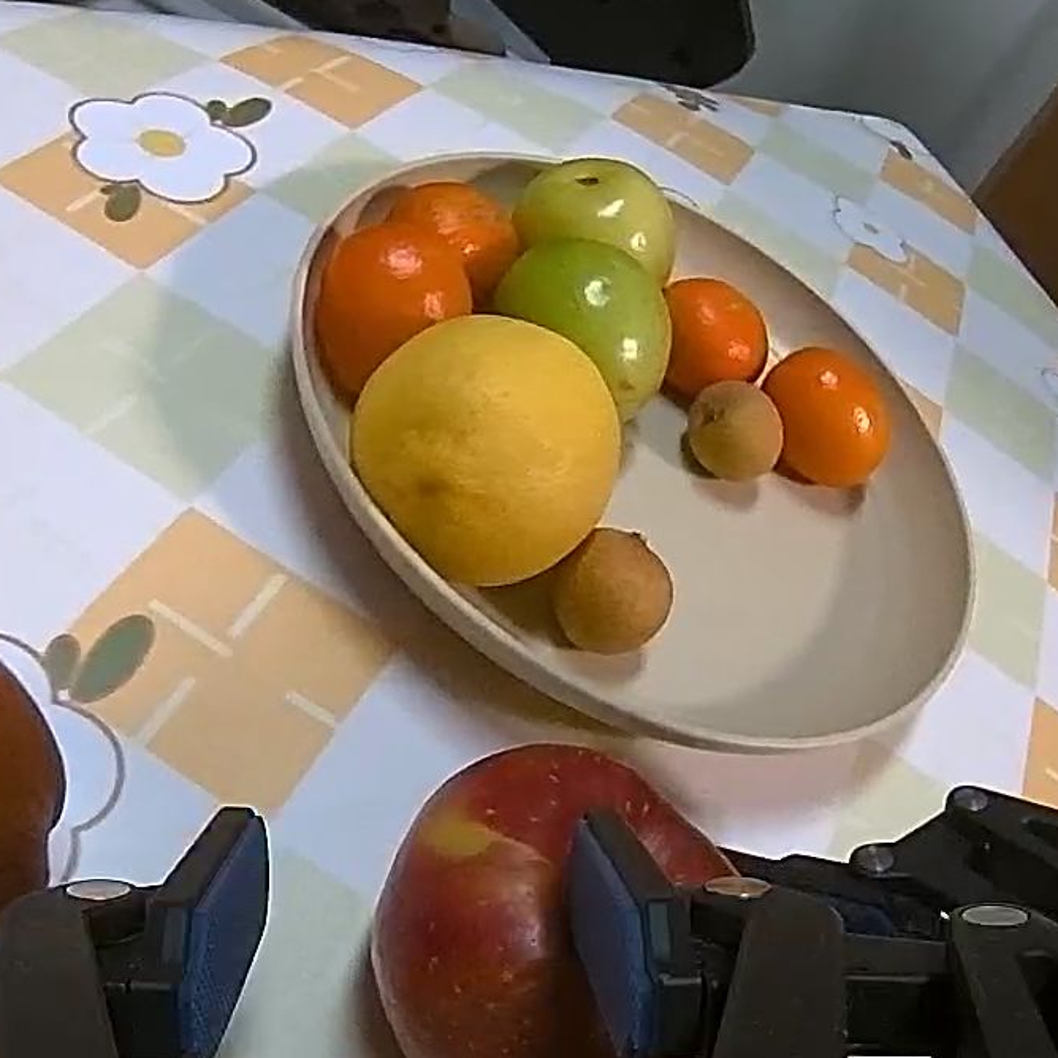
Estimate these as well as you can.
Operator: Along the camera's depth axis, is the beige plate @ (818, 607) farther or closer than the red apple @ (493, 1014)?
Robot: farther
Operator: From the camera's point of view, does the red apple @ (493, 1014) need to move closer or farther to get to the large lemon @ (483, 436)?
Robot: farther
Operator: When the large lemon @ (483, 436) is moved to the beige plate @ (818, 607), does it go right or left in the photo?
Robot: right
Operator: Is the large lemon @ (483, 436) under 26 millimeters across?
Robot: no
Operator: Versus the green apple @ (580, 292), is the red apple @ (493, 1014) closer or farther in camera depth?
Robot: closer
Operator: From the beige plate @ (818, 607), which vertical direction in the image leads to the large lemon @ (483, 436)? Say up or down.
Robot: up
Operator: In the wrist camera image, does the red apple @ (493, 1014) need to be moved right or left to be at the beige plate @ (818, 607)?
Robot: right
